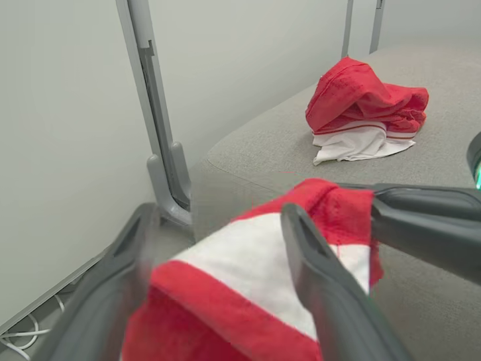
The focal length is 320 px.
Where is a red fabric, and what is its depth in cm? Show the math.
Pixel: (355, 101)
Edge pixels: (313, 94), (428, 99)
Apparent size = √((428 − 313)² + (99 − 94)²) = 115 px
Physical size ≈ 16.9 cm
Distance = focal length × physical size ÷ apparent size = 320 × 16.9 ÷ 115 = 47.0 cm
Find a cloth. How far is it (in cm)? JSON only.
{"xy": [211, 291], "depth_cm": 11.3}
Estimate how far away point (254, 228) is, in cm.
13.1
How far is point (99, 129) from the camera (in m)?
0.67
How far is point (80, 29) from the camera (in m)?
0.58
